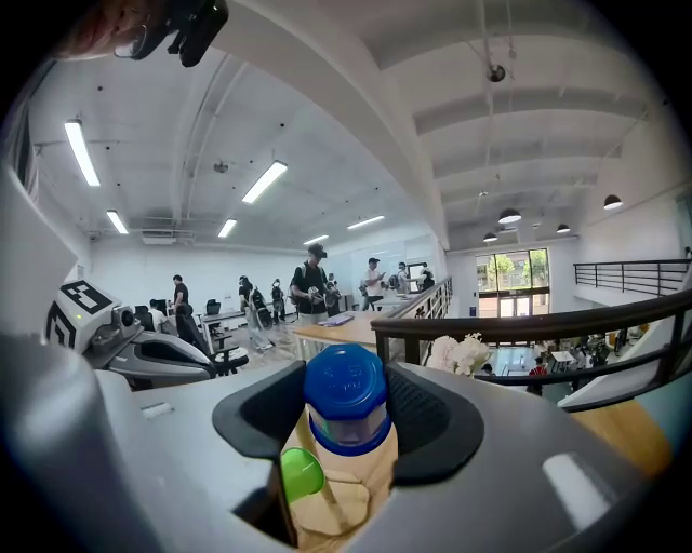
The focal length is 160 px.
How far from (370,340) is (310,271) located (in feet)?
4.04

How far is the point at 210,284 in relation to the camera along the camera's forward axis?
4.31 meters

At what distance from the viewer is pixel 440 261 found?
481.8cm

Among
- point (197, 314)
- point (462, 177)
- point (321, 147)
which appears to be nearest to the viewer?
point (321, 147)

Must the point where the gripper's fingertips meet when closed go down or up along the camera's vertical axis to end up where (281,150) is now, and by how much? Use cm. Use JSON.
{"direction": "up", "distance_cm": 242.3}

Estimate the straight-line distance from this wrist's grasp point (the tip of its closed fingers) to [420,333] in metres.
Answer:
0.58

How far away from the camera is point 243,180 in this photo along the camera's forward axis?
2948 mm

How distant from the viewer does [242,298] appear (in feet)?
9.94

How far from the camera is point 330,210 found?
17.100 ft

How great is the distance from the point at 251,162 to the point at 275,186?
3.138 feet

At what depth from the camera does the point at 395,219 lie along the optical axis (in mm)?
5195

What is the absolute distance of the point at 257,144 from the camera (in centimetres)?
208.0

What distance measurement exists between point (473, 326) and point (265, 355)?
3.23 metres

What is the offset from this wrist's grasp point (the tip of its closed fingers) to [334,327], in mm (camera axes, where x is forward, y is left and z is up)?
(1477, 105, -400)

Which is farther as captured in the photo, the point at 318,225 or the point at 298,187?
the point at 318,225

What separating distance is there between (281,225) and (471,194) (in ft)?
21.19

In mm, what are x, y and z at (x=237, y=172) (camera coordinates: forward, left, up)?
(2619, 2221, 2251)

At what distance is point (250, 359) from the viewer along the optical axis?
2588mm

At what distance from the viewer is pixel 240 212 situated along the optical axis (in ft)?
13.88

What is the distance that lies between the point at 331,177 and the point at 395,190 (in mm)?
1920

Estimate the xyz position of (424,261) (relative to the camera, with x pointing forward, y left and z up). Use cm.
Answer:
(486.8, -247.4, 63.6)

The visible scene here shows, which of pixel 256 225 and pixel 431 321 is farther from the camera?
pixel 256 225

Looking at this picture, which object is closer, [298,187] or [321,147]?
[321,147]

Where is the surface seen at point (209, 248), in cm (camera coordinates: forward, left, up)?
(434.1, 441.2, 107.2)

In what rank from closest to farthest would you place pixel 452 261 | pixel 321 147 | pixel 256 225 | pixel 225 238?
pixel 321 147 → pixel 225 238 → pixel 256 225 → pixel 452 261

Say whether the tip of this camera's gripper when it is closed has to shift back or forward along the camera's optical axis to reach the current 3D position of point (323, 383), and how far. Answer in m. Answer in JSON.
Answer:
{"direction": "back", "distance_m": 0.021}

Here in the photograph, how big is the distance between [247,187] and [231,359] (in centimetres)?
368.0
